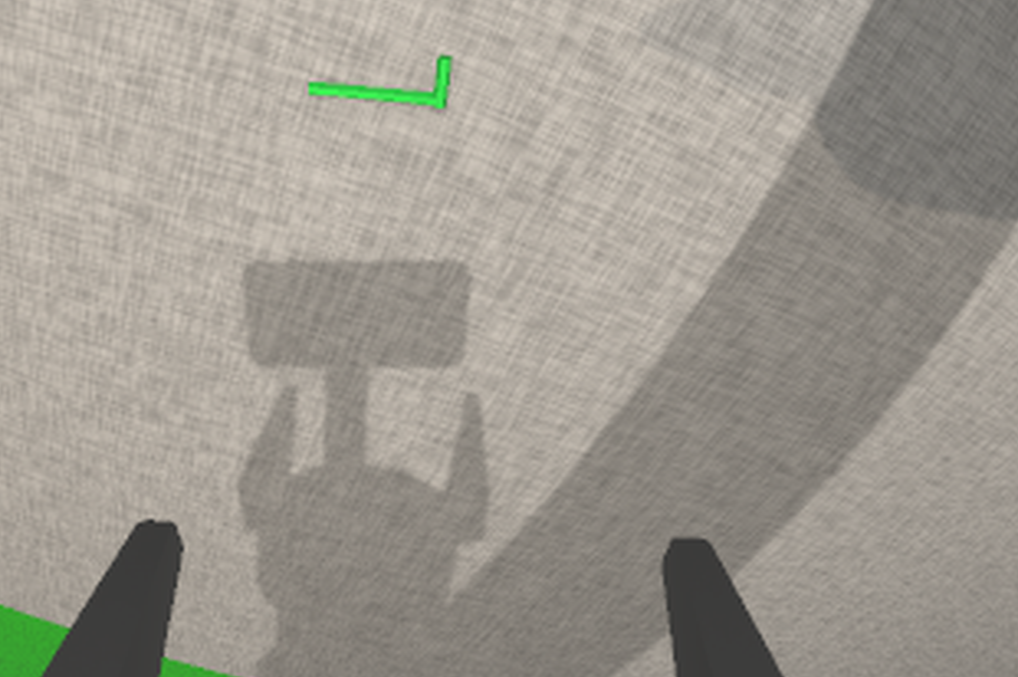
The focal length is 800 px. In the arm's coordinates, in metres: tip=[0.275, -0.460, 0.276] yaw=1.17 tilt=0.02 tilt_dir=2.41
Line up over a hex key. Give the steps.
Hex key: at (392, 93)
Where the gripper would land: (436, 40)
Offset right in the picture ≈ -0.014 m
Offset up in the picture ≈ -0.018 m
Picture right, in the arm's axes = (cos(yaw), sin(yaw)) = (cos(1.17), sin(1.17)) = (0.390, 0.921)
Picture up, in the arm's axes = (-sin(yaw), cos(yaw)) = (-0.921, 0.390)
Move = offset right × picture right + offset up × picture up = -0.014 × (0.390, 0.921) + (-0.018) × (-0.921, 0.390) = (0.011, -0.020) m
Goal = tip + move = (0.275, -0.460) + (0.011, -0.020) = (0.286, -0.480) m
Distance to move = √(0.011² + (-0.020)²) = 0.023 m
Lined up to begin with (within 0.02 m)? 0.023 ≥ 0.02, so no
